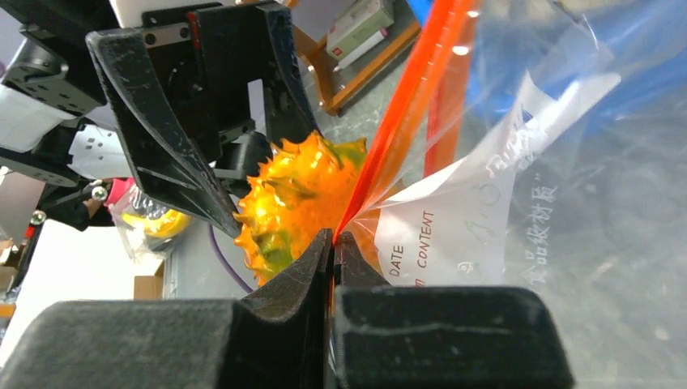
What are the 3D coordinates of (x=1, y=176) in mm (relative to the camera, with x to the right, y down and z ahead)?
(-703, -33, 702)

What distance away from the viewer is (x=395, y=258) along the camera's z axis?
134mm

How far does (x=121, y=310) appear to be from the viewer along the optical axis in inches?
1.35

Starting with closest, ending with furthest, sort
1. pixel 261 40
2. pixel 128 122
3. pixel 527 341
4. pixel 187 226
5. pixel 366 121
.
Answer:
pixel 527 341 < pixel 128 122 < pixel 261 40 < pixel 366 121 < pixel 187 226

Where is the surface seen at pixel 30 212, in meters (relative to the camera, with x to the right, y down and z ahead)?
(-0.762, 0.047, 0.829)

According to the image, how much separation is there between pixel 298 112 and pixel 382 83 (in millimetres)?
314

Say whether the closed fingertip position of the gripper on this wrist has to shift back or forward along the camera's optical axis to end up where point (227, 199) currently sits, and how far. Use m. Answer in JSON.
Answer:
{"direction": "forward", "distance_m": 0.046}

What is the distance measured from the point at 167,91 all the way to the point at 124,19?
41 millimetres

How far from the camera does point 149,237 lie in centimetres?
82.2

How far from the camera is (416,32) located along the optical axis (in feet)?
1.57

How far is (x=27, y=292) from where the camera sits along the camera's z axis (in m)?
2.28

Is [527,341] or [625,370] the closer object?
[527,341]

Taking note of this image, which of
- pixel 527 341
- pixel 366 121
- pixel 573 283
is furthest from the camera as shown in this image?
pixel 366 121

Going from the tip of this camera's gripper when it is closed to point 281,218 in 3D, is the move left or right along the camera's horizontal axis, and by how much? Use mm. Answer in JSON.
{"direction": "left", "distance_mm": 25}

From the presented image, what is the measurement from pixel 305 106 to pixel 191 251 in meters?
0.70

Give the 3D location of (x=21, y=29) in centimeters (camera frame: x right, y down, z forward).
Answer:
(-22.2, -11.0, 23.6)

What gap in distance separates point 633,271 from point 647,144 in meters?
0.10

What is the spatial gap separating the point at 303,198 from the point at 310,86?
0.56m

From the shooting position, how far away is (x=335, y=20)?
0.59m

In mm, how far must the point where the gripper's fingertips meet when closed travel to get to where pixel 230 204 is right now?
77

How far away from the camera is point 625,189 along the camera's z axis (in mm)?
270

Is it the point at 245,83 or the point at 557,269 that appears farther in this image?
the point at 557,269

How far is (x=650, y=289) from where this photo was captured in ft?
0.79

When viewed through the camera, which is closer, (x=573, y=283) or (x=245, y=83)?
(x=245, y=83)

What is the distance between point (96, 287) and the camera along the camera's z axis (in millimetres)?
2528

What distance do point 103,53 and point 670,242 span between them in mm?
361

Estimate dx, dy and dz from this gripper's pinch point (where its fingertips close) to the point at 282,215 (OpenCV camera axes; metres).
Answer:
(-0.025, -0.009, 0.010)
